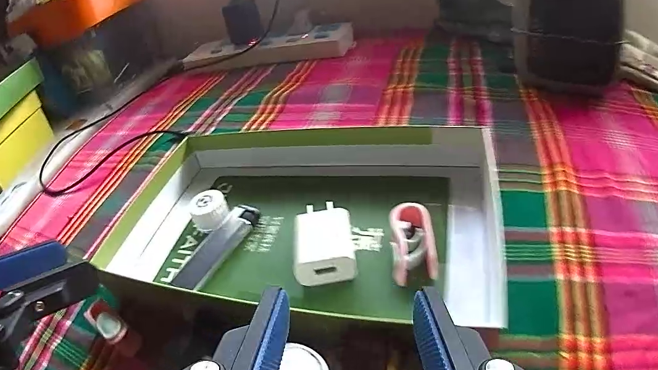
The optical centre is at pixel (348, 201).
<question>Could you estimate the x, y, z coordinates of the white charger plug relative to the camera? I'd like them in centimetres, and the axes are x right, y down, z forward.</question>
<answer>(-1.3, 2.2, 20.9)</answer>
<question>Identify the white power strip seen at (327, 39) and give its position relative to the camera as x, y, z in centimetres, using the axes x right, y down, z forward.</question>
<answer>(-2.6, -21.2, 46.4)</answer>
<question>Tell me the coordinates of the pink clip in the camera's frame of reference, where the axes are x right, y down, z forward, in centimetres.</question>
<answer>(3.7, 0.6, 22.3)</answer>
